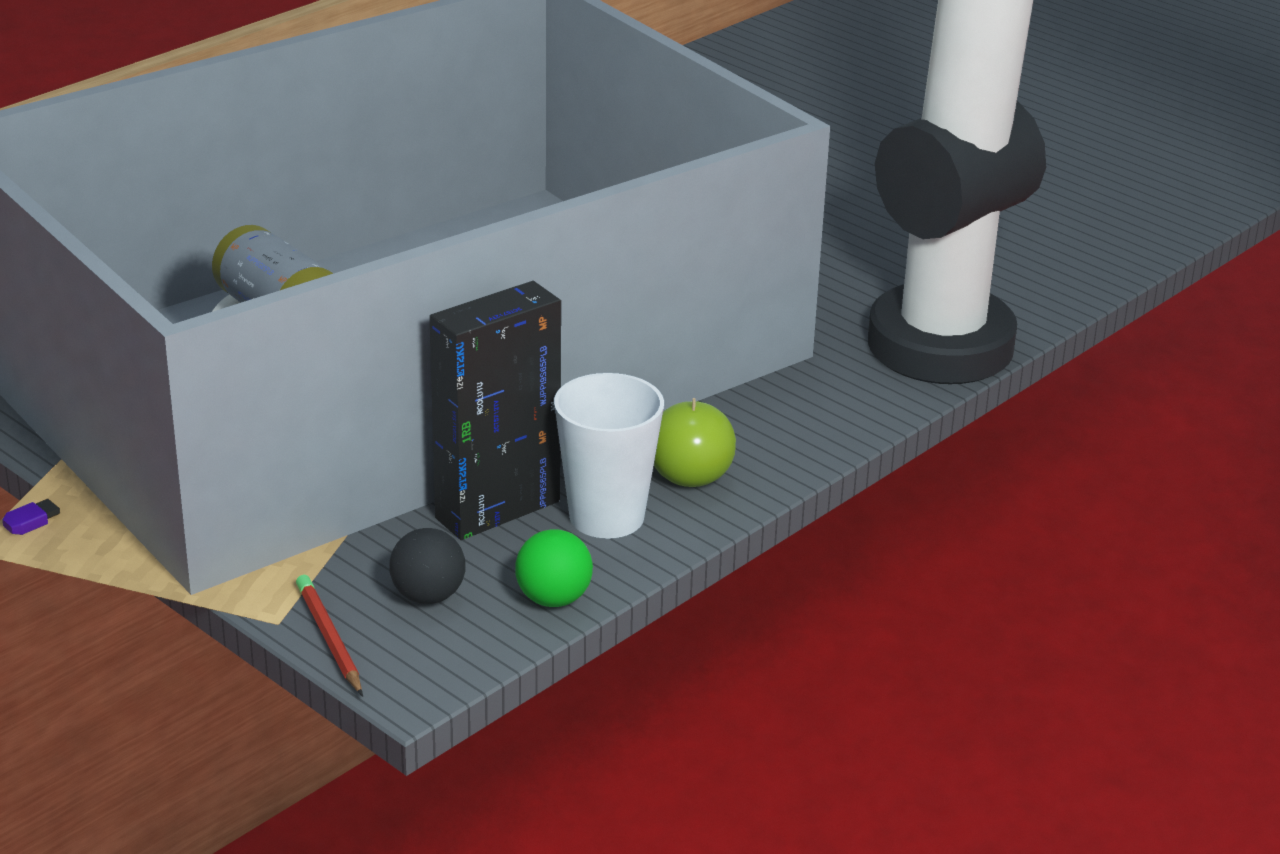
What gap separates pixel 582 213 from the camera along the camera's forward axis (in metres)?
1.75

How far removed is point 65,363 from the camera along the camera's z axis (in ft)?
5.76

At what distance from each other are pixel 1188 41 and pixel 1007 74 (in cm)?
84.9

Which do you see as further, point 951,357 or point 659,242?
point 951,357

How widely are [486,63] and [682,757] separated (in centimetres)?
111.4

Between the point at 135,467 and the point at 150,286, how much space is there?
35.6cm

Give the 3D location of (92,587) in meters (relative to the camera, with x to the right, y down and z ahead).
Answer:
(-0.581, 0.170, 2.439)

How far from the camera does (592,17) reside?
2.09 meters

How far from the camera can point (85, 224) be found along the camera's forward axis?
6.391 feet

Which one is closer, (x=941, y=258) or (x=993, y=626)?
(x=941, y=258)

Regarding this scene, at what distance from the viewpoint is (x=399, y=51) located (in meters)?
2.07

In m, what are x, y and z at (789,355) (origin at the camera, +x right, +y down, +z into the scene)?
(0.129, -0.062, 1.978)

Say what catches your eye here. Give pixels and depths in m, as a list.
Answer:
- cup (608,456): 1.711 m
- ball (427,565): 1.653 m

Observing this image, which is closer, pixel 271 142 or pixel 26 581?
pixel 271 142

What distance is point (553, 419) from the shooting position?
1756mm

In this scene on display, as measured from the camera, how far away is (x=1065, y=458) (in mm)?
3533

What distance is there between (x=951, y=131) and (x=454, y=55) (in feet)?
1.63

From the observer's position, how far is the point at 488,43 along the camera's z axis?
212.3 centimetres
